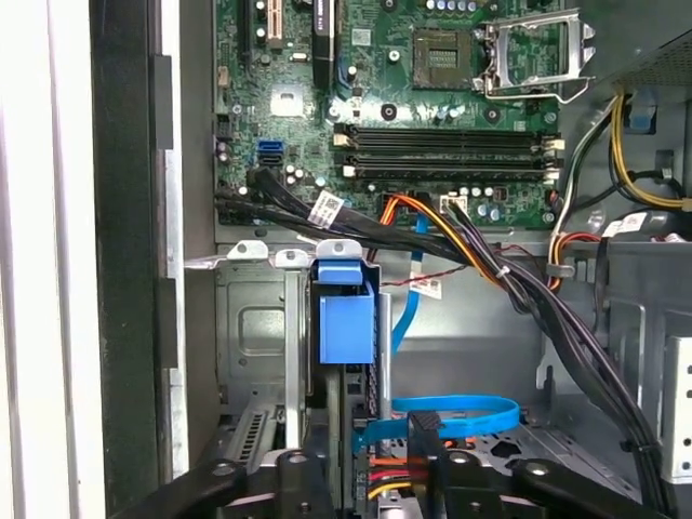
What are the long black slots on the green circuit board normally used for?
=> Holding memory (RAM) modules
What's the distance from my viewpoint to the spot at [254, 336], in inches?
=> 12.5
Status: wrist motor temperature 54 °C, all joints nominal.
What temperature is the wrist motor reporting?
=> The wrist motor is reporting 54 °C.
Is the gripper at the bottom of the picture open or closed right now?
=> Open, with a gap between the fingers
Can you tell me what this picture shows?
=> It shows the inside of an opened desktop computer case, with a green motherboard, bundled cables and a blue plastic part, seen from above a black robotic gripper.
